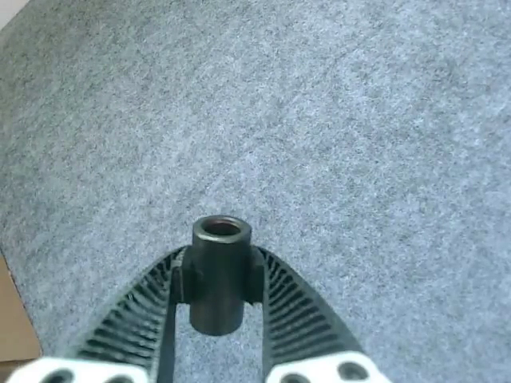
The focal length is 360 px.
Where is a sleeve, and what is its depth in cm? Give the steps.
Position in the image: (217, 296)
Endpoints: (181, 274), (251, 276)
Size in pixels = √((251 - 181)² + (276 - 274)²) = 70 px
Physical size ≈ 2.3 cm
Distance from the camera = focal length × physical size / size in pixels = 360 × 2.3 / 70 = 11.8 cm
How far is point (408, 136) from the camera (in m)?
0.18
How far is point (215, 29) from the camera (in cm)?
25.2
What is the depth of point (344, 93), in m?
0.20
